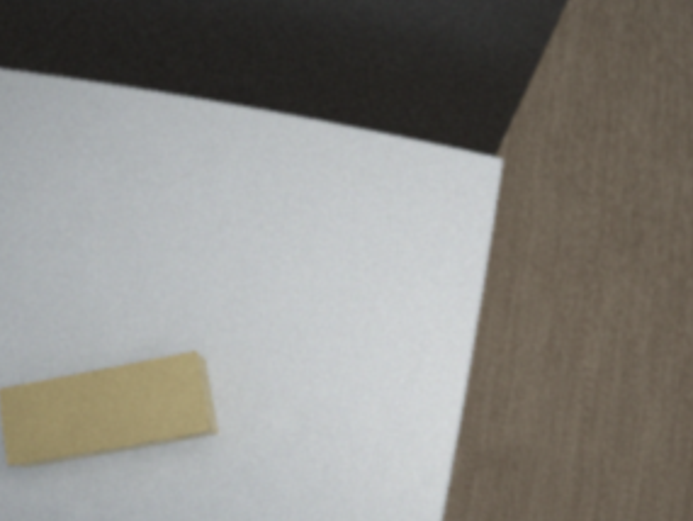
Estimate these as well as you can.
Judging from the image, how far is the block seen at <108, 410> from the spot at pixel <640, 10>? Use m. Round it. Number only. 1.60
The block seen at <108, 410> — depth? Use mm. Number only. 406
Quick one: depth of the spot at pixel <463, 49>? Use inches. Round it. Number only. 19
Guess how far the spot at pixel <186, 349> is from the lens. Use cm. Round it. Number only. 45
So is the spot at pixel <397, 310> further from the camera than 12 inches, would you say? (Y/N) Y
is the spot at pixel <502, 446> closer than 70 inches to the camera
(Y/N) Y
